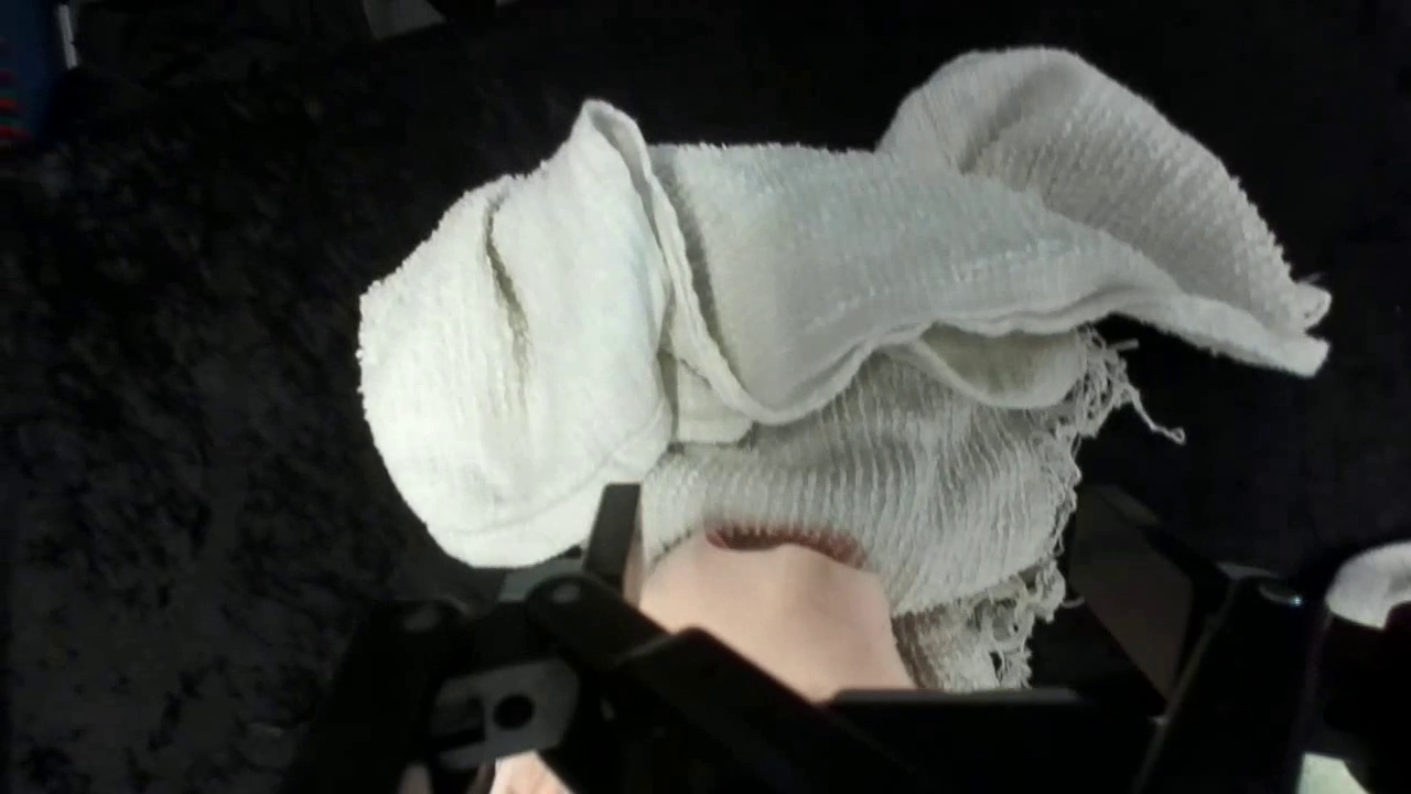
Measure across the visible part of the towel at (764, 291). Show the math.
True span ≈ 19.3 cm
Edge pixels: (578, 117), (1054, 563)
Span in pixels = √((1054 − 578)² + (563 − 117)²) = 652 px
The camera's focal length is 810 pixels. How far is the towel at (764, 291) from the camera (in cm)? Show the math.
Depth = focal length × true span ÷ span in pixels = 810 × 19.3 ÷ 652 = 24.0 cm
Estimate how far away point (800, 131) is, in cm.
27.2
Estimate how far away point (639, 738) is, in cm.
9.2
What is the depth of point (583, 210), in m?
0.22
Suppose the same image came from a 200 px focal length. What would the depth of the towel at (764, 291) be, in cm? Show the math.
Depth = focal length × true span ÷ span in pixels = 200 × 19.3 ÷ 652 = 5.9 cm
